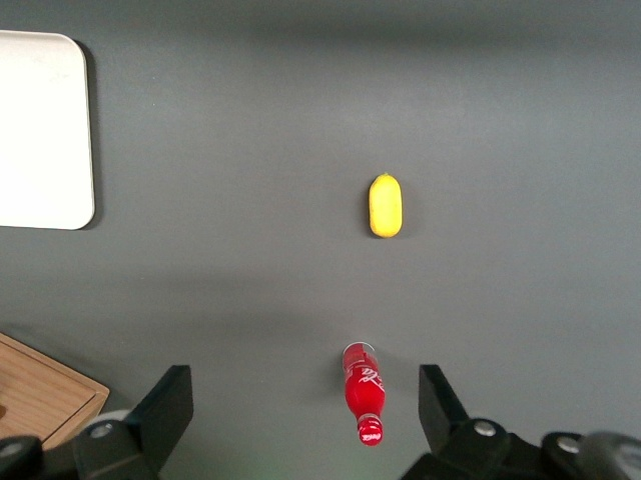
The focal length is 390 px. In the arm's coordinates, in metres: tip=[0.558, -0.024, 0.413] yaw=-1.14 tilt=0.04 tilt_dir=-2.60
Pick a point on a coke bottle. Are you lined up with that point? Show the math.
Coke bottle: pixel (364, 384)
Spot straight below the gripper: (318, 228)
Offset right in the image ≈ 0.055 m
Offset up in the image ≈ -0.187 m
Image right, in the arm's axes = (cos(yaw), sin(yaw)) = (cos(-1.14), sin(-1.14)) = (0.418, -0.909)
Image up, in the arm's axes = (-sin(yaw), cos(yaw)) = (0.909, 0.418)
Move = offset right * image right + offset up * image up = 0.055 * (0.418, -0.909) + (-0.187) * (0.909, 0.418) = (-0.147, -0.128) m
Target = tip + move = (0.558, -0.024) + (-0.147, -0.128) = (0.411, -0.152) m
Distance to move = sqrt((-0.147)^2 + (-0.128)^2) = 0.195 m
Lined up (within 0.02 m)? 0.195 >= 0.02, so no
